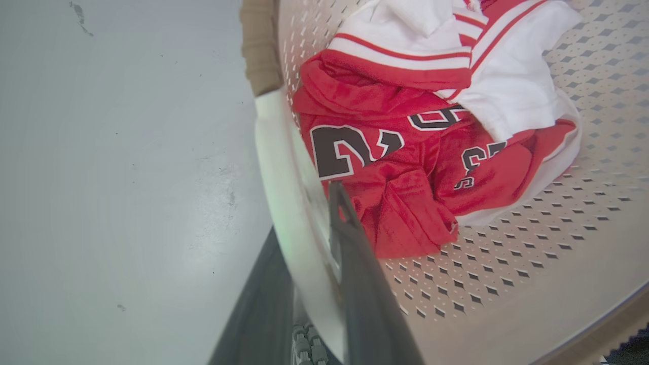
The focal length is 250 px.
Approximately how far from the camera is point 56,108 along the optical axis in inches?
12.48

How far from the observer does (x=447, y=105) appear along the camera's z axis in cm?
20.7

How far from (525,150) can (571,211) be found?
0.228 ft

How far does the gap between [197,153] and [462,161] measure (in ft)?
1.046

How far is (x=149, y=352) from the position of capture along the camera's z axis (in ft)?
1.121

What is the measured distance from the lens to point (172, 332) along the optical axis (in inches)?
13.57

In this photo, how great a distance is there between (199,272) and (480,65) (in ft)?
1.313

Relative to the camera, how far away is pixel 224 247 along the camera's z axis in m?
0.337

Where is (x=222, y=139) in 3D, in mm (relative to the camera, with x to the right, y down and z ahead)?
(-135, -48, 333)

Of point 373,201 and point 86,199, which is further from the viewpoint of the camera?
point 86,199

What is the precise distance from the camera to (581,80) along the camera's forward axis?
22.2cm

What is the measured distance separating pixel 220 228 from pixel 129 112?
205 millimetres

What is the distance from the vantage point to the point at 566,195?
230 mm

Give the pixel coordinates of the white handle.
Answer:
[278, 167]

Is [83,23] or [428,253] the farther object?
[83,23]

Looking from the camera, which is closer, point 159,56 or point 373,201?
point 373,201

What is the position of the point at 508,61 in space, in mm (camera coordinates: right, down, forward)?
(155, -96, 203)

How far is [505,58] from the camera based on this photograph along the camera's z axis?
20.1 centimetres
